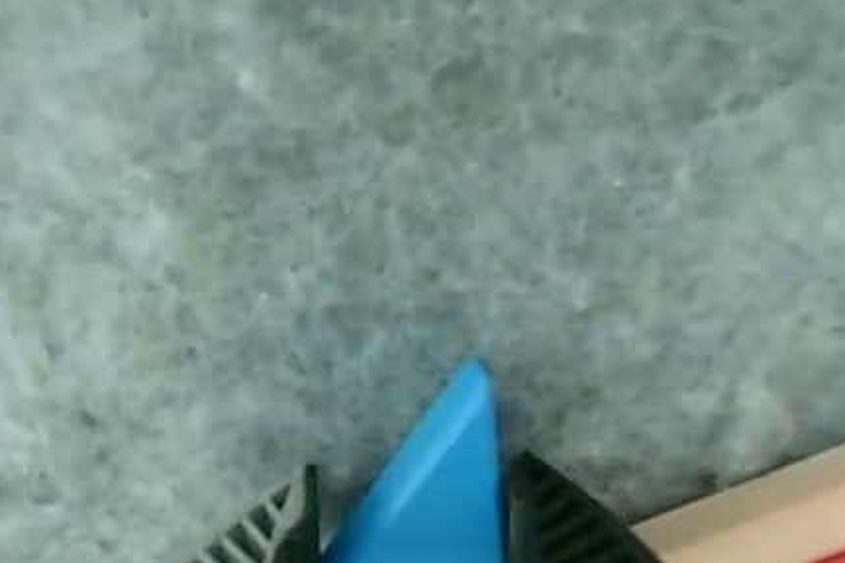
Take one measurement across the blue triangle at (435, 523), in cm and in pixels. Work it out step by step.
Real size ≈ 2.1 cm
Endpoints: (336, 533), (502, 518)
Size in pixels = √((502 - 336)² + (533 - 518)²) = 167 px
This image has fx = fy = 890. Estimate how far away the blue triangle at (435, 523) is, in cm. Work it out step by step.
Depth = focal length · real size / size in pixels = 890 · 2.1 / 167 = 11.2 cm
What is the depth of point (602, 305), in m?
0.109
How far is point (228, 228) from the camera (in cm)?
10.5
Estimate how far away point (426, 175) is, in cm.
10.4
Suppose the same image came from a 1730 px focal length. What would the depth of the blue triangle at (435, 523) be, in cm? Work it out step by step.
Depth = focal length · real size / size in pixels = 1730 · 2.1 / 167 = 21.8 cm
